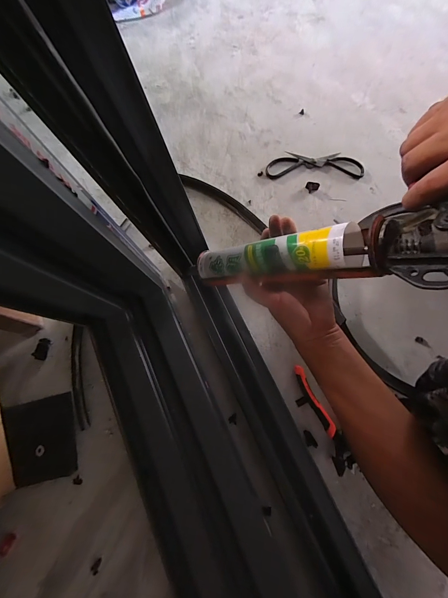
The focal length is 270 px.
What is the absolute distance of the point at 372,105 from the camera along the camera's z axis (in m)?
0.671

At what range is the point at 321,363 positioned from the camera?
0.311 meters

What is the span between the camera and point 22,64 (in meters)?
0.149

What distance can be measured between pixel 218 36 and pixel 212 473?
1046 millimetres

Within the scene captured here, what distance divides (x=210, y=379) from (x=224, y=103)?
25.89 inches

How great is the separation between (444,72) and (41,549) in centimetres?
136.1

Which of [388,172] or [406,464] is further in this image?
[388,172]

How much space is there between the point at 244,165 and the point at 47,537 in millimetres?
756

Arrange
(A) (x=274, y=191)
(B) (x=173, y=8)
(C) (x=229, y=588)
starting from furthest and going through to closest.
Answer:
(B) (x=173, y=8)
(A) (x=274, y=191)
(C) (x=229, y=588)

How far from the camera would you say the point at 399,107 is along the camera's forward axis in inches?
26.27

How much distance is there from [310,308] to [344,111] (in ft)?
2.025

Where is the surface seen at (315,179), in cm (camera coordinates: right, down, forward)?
(20.3, -26.6, 59.5)

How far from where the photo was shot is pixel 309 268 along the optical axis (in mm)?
263

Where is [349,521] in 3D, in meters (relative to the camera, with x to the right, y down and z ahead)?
(0.188, 0.335, 0.400)

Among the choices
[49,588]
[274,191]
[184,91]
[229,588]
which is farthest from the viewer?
[184,91]

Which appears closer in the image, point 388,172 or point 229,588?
point 229,588

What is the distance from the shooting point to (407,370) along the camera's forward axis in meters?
0.480

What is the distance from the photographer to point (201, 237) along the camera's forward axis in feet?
1.345

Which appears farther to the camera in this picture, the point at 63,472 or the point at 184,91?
the point at 184,91

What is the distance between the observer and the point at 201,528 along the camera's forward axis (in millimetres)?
346

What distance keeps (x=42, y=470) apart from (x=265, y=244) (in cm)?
46.5

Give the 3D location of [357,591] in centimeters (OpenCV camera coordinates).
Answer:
(17.1, 37.4, 34.1)

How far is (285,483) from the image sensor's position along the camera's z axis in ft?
1.249
